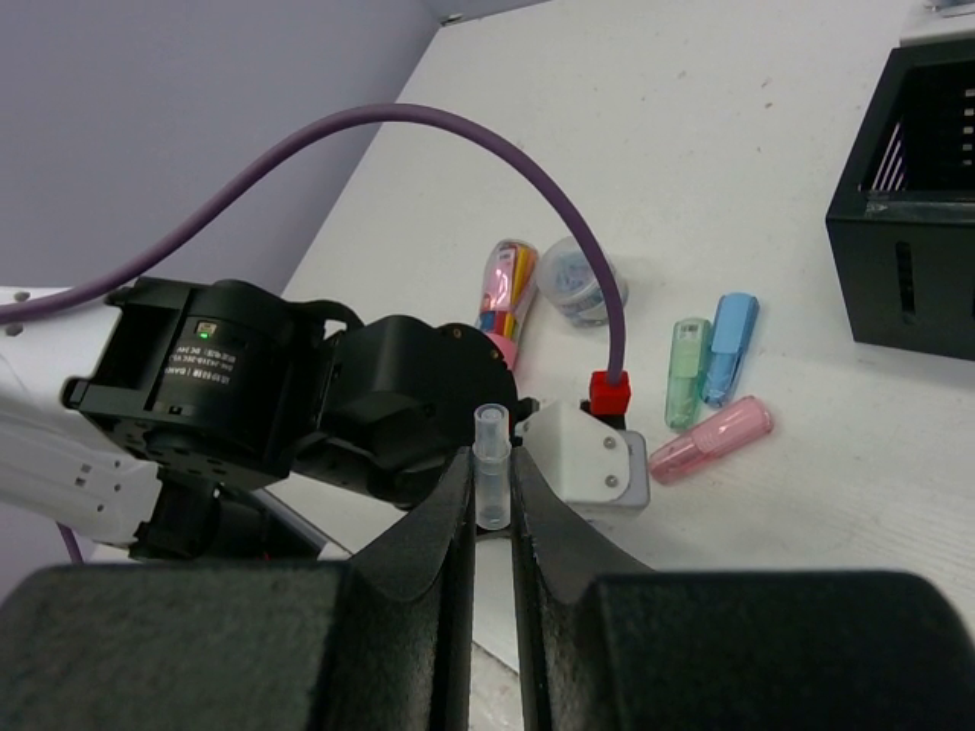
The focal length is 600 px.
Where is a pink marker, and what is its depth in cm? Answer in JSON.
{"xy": [709, 439], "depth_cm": 39.0}
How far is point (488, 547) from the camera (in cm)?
46.3
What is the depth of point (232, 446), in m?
0.240
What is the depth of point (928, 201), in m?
0.260
